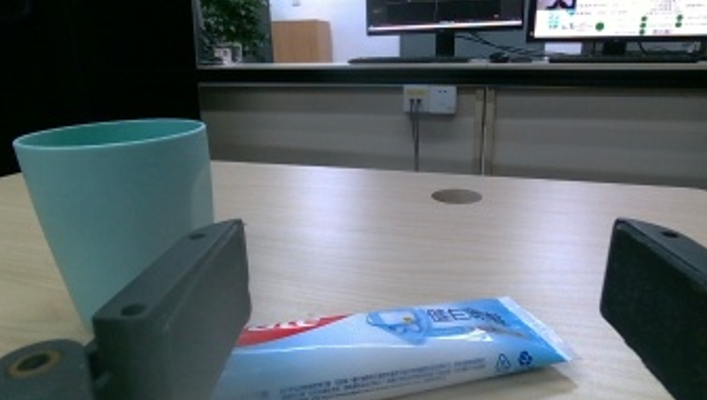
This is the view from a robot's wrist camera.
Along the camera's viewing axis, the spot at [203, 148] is 0.243 metres out.
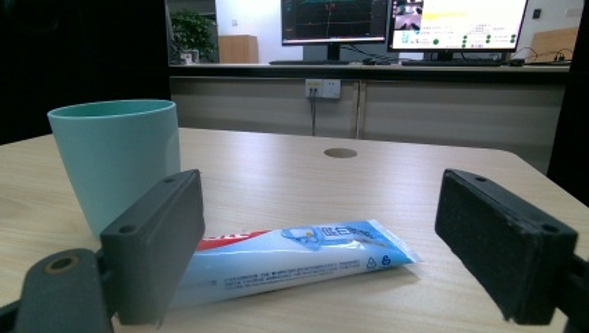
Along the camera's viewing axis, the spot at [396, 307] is 0.174 metres out.
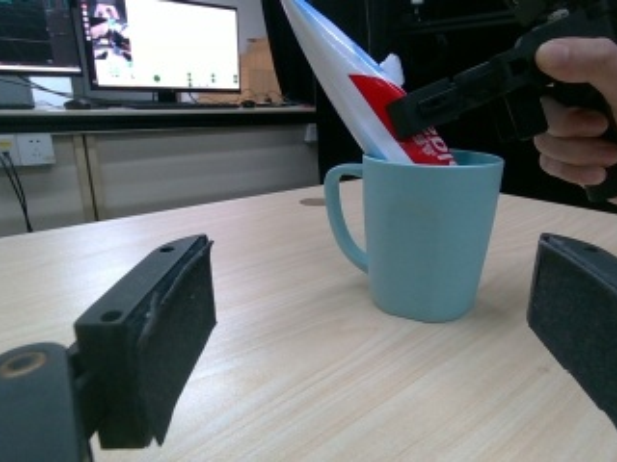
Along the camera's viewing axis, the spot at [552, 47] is 0.200 metres out.
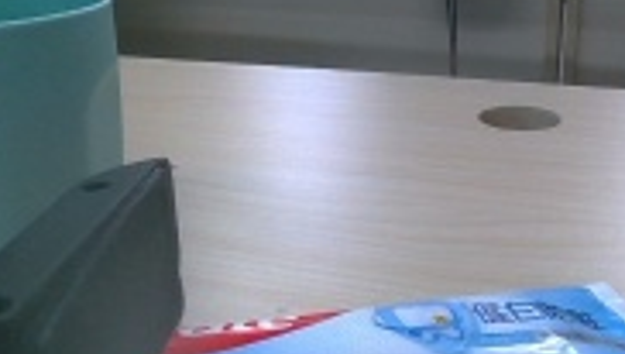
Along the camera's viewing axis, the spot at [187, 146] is 0.421 metres out.
